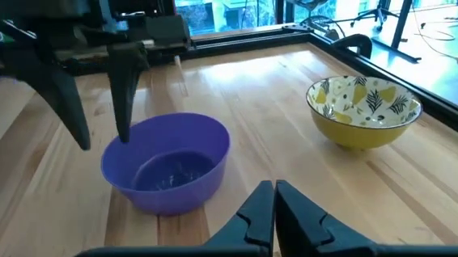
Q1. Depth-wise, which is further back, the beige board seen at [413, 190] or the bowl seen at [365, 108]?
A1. bowl

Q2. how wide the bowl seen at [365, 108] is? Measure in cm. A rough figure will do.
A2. 11

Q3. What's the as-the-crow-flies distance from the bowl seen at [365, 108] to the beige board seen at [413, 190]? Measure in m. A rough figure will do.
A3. 0.12

